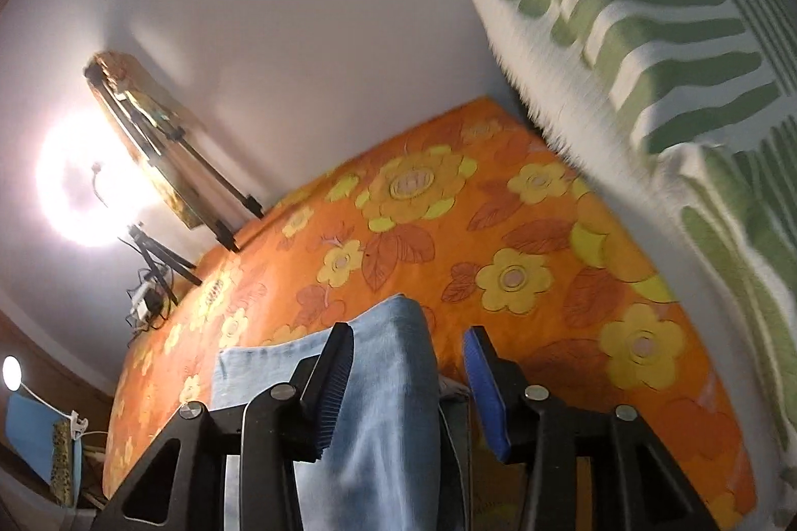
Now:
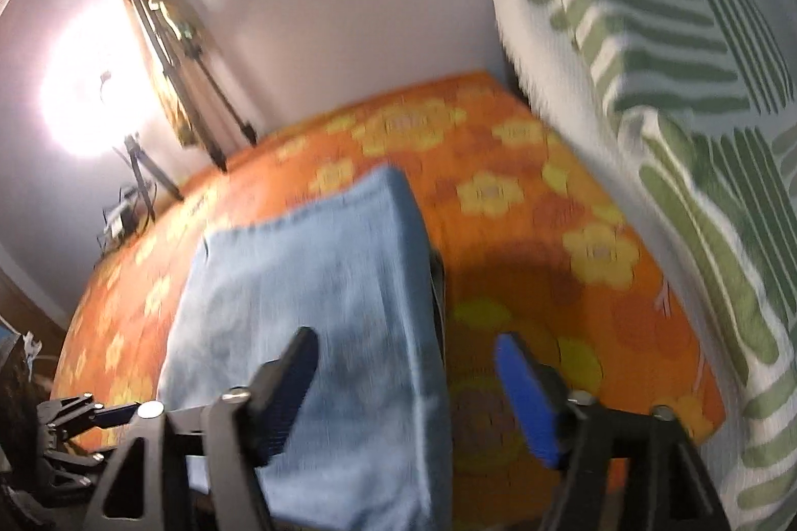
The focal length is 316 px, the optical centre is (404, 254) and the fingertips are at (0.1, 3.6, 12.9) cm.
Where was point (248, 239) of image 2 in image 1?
[261, 363]
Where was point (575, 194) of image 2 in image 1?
[612, 267]
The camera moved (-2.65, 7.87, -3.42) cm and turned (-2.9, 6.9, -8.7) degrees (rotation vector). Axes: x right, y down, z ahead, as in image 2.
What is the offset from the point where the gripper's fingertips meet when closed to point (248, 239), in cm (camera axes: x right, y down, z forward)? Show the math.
Same point in image 1: (261, 363)
Lens distortion: too large to triangulate
Estimated depth ≈ 27.0 cm
Right of the camera ≈ -14.6 cm
Down from the camera ≈ -1.4 cm
From the fingertips = (right, down, depth) - fingertips = (-14.6, -1.4, 27.0) - (0.1, 3.6, 12.9) = (-14.7, -5.0, 14.1) cm
Between the fingers? no
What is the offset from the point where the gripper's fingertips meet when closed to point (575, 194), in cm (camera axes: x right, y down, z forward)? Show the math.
Same point in image 1: (612, 267)
Lens distortion: too large to triangulate
Estimated depth ≈ 26.6 cm
Right of the camera ≈ 16.3 cm
Down from the camera ≈ -5.7 cm
From the fingertips = (right, down, depth) - fingertips = (16.3, -5.7, 26.6) - (0.1, 3.6, 12.9) = (16.2, -9.3, 13.7) cm
Between the fingers? no
